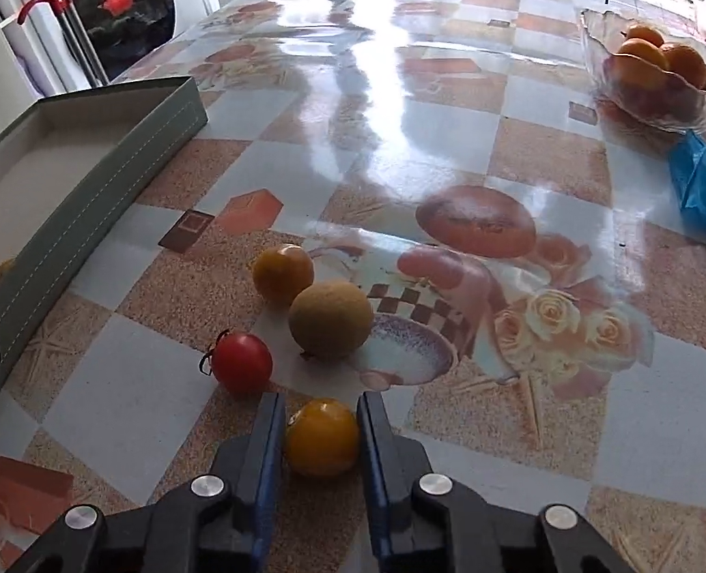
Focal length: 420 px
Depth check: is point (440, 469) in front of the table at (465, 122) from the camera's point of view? yes
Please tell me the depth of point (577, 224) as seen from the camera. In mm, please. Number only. 168
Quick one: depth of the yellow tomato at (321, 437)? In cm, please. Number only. 10.6
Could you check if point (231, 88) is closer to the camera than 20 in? yes
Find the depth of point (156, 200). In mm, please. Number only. 210
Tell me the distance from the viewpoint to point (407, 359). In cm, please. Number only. 14.0
